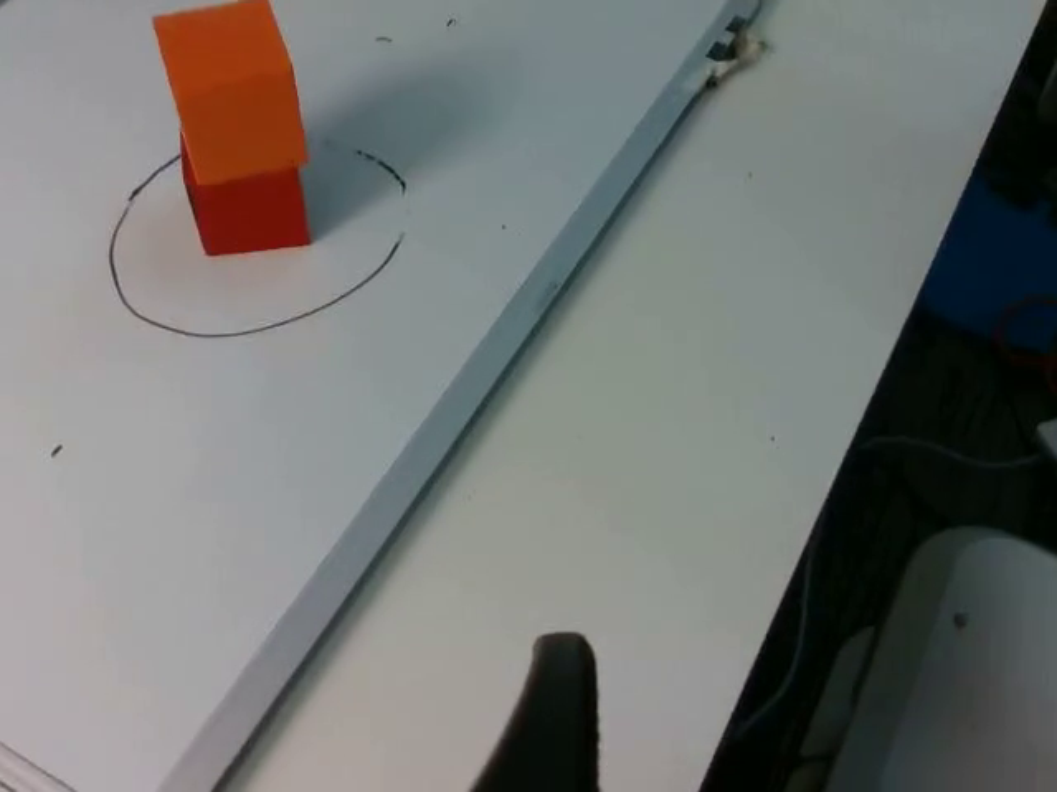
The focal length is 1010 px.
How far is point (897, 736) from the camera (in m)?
0.580
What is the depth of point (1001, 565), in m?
0.643
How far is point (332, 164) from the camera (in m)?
0.529
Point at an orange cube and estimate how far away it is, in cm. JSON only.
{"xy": [225, 56], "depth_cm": 41.7}
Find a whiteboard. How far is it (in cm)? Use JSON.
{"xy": [215, 454], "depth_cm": 43.3}
